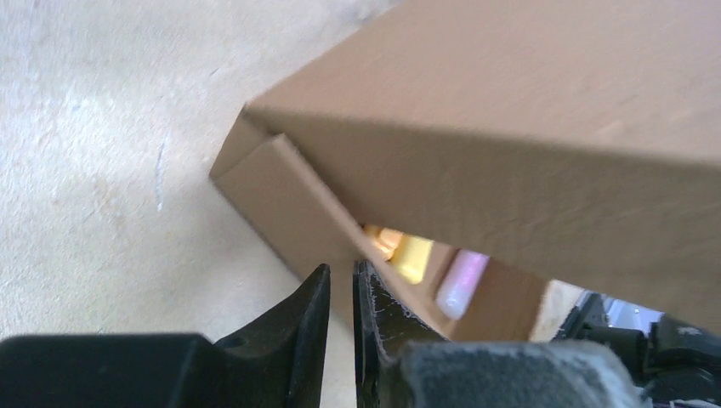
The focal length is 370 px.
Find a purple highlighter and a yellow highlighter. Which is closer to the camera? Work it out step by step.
Purple highlighter: at (459, 285), depth ~ 26.7 cm
Yellow highlighter: at (411, 255), depth ~ 21.6 cm
Compare the depths: 21.6 < 26.7
Closer: yellow highlighter
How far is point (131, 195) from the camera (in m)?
0.152
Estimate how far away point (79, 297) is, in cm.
13.6
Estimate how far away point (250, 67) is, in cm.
19.7
